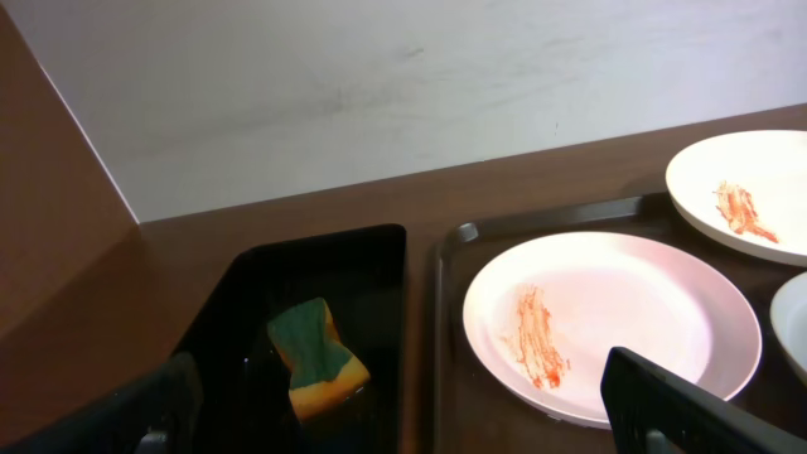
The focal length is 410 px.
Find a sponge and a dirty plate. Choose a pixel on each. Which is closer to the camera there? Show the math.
Sponge: pixel (329, 372), depth ≈ 28.6 cm
Dirty plate: pixel (586, 291), depth ≈ 33.2 cm
Depths: 28.6 < 33.2
Closer to the camera: sponge
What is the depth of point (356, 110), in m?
0.587
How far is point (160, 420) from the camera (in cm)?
7.8
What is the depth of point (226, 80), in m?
0.577
